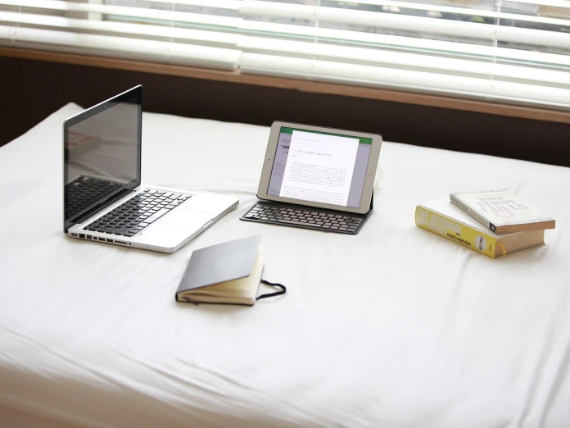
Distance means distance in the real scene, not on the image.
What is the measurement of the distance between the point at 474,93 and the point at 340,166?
0.82 m

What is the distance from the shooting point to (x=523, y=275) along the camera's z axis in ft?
4.87

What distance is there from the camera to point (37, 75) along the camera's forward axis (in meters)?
2.76

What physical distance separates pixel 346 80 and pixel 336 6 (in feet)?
0.88

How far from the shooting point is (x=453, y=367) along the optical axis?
1175mm

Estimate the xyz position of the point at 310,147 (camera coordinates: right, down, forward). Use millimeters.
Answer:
(66, -168, 1818)

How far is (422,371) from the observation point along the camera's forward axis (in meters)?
1.16

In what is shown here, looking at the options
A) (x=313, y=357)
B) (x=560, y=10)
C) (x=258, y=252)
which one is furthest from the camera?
(x=560, y=10)

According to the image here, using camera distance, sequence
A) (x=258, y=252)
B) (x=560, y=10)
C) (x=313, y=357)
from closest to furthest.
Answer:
(x=313, y=357), (x=258, y=252), (x=560, y=10)

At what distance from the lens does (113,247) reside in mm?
1565

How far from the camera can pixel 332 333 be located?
1.26 meters

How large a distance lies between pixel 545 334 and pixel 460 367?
210 mm

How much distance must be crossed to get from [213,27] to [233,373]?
69.3 inches

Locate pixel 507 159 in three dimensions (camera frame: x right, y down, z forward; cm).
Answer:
(67, -17, 216)

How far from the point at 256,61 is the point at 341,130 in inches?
32.3

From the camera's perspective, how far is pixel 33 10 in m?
2.73

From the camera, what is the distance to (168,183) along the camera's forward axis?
191 cm

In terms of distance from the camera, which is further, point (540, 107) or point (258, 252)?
point (540, 107)

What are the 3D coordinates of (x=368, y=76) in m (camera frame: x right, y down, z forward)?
(0.29, -0.47, 2.45)

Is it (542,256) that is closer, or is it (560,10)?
(542,256)

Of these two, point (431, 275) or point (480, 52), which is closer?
point (431, 275)

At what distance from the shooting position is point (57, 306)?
1.31m

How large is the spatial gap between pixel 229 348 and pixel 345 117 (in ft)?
4.82
